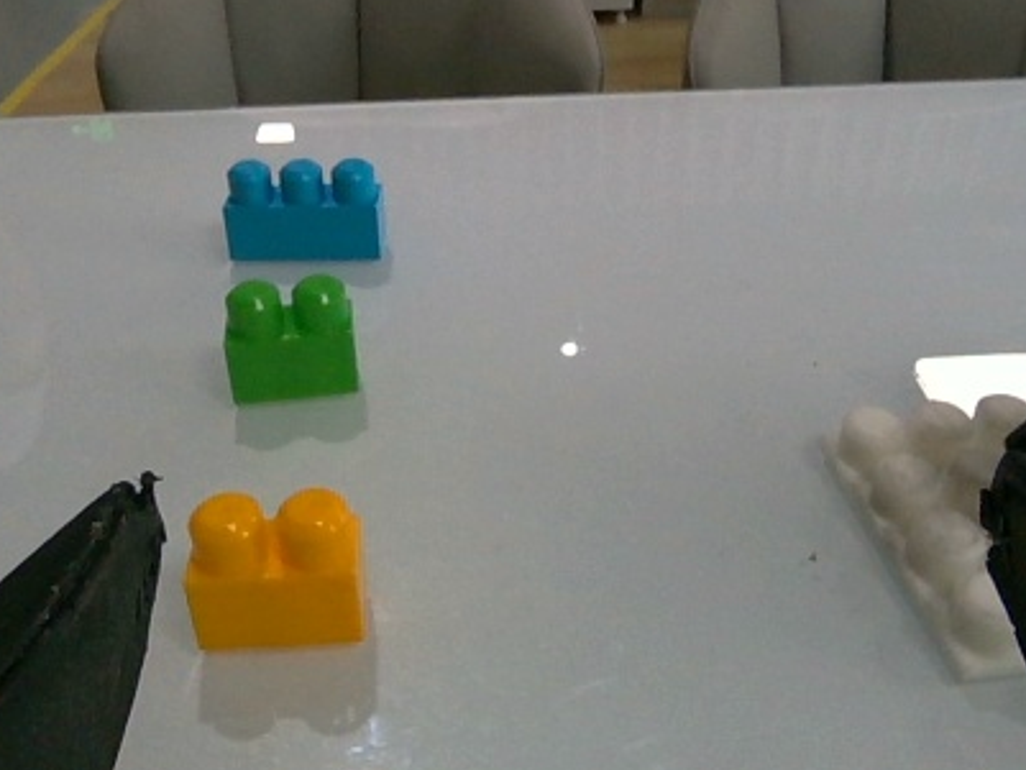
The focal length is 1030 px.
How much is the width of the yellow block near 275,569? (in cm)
About 6.4 cm

